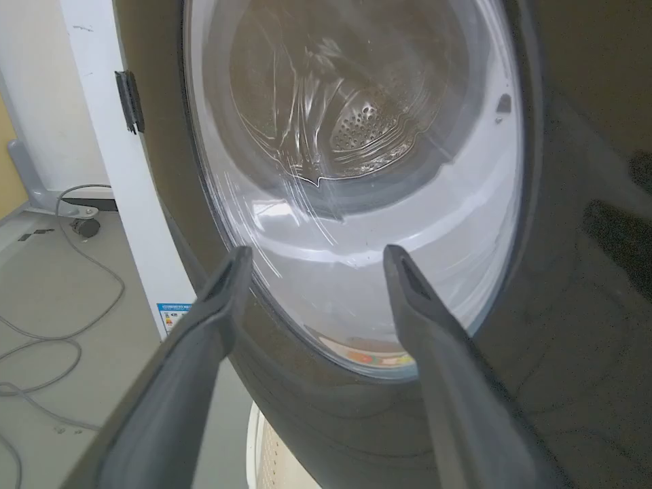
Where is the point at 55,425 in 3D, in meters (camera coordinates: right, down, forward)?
(-0.443, 0.297, 0.527)

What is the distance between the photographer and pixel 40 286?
2.547 ft

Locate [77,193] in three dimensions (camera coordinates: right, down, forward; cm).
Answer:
(-76.5, -15.8, 99.7)

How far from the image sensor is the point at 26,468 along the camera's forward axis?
0.473m

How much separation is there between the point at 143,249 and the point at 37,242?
0.685 meters

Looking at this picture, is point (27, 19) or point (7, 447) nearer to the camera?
point (7, 447)

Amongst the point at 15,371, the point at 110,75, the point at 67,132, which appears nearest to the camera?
the point at 110,75

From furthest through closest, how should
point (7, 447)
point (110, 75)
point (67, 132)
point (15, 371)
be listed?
point (67, 132) → point (15, 371) → point (7, 447) → point (110, 75)

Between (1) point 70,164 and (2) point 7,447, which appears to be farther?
(1) point 70,164

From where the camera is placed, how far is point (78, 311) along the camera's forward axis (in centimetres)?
72.1

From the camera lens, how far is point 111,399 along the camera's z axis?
57.1 cm

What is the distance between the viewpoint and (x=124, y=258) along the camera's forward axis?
0.870m

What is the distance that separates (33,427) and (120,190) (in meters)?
0.433

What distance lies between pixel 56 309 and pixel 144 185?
0.519 metres

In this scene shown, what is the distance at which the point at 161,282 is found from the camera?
530mm

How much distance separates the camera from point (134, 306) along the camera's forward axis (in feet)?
2.427

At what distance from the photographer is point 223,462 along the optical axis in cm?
50.1

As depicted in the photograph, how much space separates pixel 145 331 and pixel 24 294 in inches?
13.46

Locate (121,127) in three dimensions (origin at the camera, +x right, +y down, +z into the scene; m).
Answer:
(-0.241, -0.138, 0.380)

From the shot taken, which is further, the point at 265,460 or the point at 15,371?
the point at 15,371

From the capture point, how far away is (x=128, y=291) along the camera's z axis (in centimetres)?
77.3

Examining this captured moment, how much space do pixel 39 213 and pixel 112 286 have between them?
457mm

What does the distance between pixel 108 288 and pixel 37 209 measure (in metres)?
0.408
